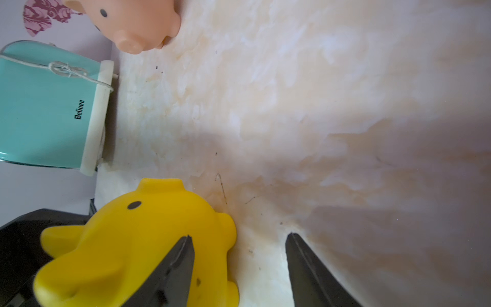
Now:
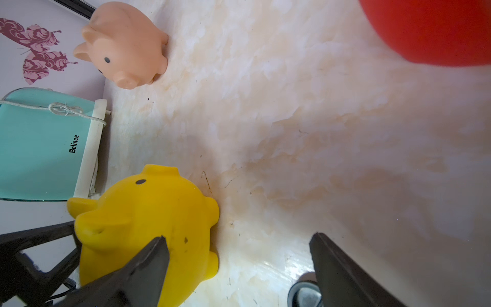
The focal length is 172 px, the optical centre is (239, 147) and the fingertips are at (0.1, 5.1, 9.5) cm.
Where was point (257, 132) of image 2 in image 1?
[301, 142]
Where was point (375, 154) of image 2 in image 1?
out of view
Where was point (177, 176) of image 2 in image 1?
[182, 192]
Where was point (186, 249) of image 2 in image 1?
[199, 293]
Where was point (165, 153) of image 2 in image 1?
[174, 138]
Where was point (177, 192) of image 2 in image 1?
[182, 216]
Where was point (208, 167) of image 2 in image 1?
[225, 170]
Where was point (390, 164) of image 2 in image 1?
out of view
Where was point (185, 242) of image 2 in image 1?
[198, 285]
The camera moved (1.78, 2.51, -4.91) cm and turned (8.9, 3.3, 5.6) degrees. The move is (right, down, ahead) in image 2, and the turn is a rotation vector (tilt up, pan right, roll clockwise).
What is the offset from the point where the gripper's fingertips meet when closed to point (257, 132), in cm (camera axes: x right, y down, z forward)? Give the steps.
Match in image 1: (301, 142)
Lens distortion: small
Without the rotation = (301, 142) rotated by (-8.9, -3.3, -5.6) degrees = (291, 163)
Parallax in x = 291 - 257 = 34 px
Pixels from centre = 291 - 239 = 52 px
Depth = (focal length * move right - pixels from centre * move ahead) / parallax = (172 * 1.78 - 52 * (-4.91)) / 34 = (306.16 - (-255.32)) / 34 = 561.48 / 34 = 16.5 cm
Right of the camera = (x - centre x) * depth / focal length = (257 - 239) * 16.5 / 172 = 1.7 cm
Down from the camera = (y - centre y) * depth / focal length = (132 - 147) * 16.5 / 172 = -1.4 cm
Offset = (right, down, depth) - fingertips = (1.7, -1.4, 16.5) - (0.1, 5.1, 9.5) = (1.6, -6.5, 7.0) cm
Between the fingers? no
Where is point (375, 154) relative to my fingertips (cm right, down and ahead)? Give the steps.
Match in image 1: out of view, so can't triangulate
Depth by eye ~ 10.8 cm
Right of the camera = (x - centre x) * depth / focal length = (375 - 239) * 10.8 / 172 = 8.5 cm
Down from the camera = (y - centre y) * depth / focal length = (154 - 147) * 10.8 / 172 = 0.4 cm
Offset = (right, down, depth) - fingertips = (8.5, 0.4, 10.8) - (0.1, 5.1, 9.5) = (8.4, -4.7, 1.3) cm
Between the fingers? no
